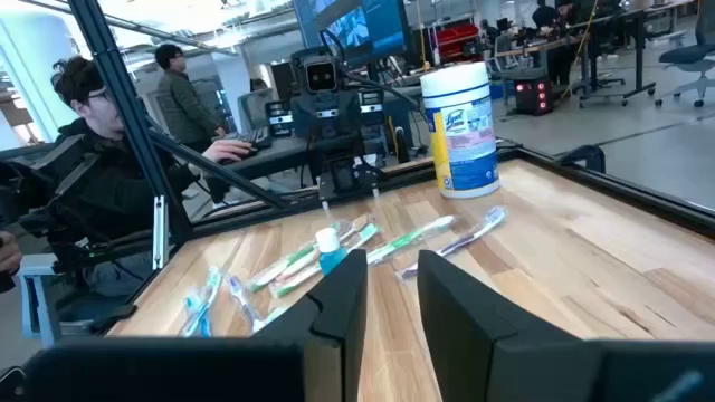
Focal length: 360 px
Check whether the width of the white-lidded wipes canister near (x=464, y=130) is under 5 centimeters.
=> No
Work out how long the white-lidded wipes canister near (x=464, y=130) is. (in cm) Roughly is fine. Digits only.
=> 21
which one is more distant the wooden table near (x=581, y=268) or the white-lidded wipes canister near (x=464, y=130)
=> white-lidded wipes canister
